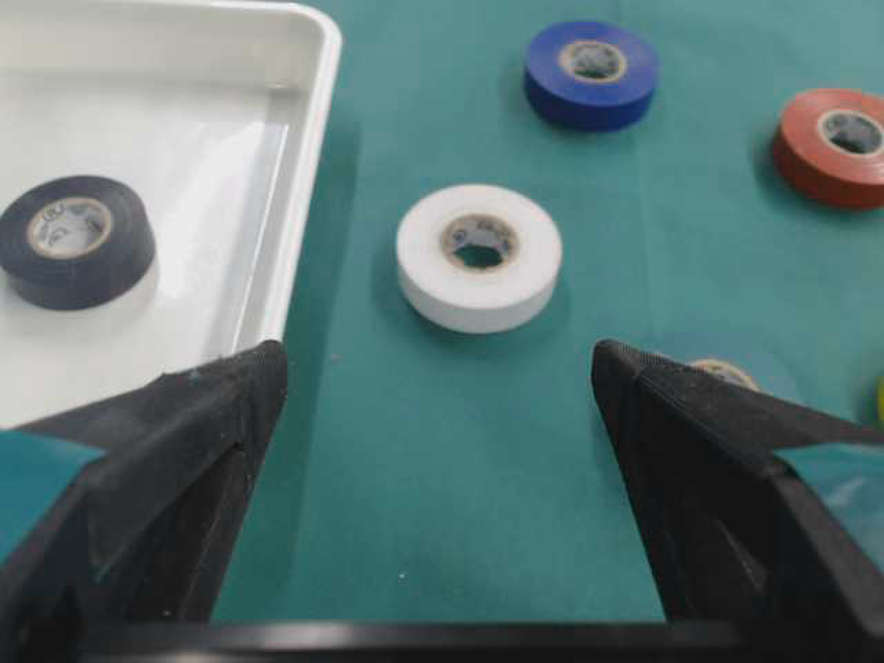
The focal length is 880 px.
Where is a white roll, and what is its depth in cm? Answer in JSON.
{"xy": [477, 247], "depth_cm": 42.6}
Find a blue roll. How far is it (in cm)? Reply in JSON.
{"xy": [590, 72], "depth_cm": 49.5}
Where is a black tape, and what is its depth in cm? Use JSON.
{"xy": [100, 210], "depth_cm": 40.3}
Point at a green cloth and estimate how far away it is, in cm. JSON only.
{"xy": [439, 482], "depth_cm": 35.3}
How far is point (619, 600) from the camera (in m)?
0.327
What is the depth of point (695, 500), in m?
0.132
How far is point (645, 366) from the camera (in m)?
0.140
